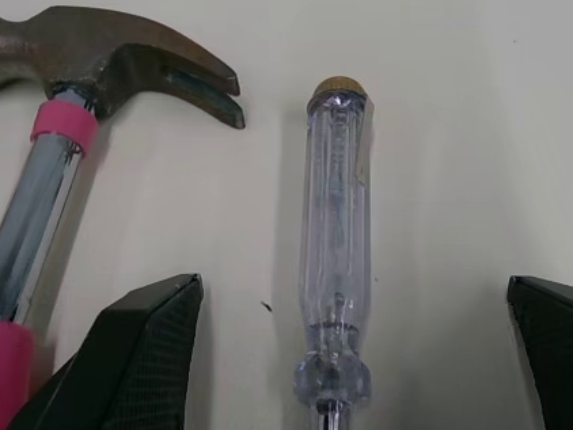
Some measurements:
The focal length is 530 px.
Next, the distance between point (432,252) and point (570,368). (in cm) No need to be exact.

3 centimetres

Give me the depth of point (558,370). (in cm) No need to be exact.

8 centimetres

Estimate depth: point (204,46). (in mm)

130 millimetres

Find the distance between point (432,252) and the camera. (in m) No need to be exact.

0.10 metres

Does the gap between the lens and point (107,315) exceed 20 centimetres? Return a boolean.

False

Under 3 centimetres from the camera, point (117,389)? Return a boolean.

False

